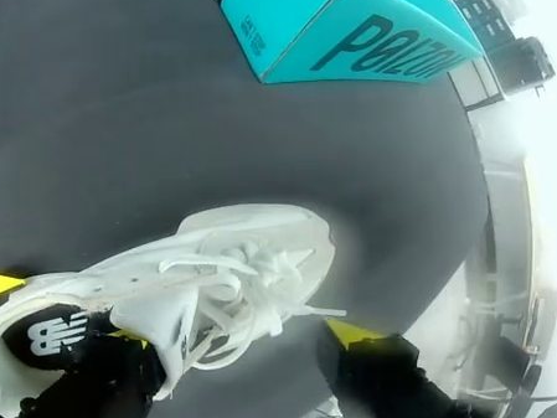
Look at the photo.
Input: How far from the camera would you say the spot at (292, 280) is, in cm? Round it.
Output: 17 centimetres
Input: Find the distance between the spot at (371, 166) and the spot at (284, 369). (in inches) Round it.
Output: 10 inches
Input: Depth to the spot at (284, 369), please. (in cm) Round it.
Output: 24 centimetres
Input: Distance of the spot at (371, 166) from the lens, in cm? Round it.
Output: 32 centimetres
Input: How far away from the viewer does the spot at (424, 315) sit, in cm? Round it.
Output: 162 centimetres
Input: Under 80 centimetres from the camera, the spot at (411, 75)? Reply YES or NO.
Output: YES
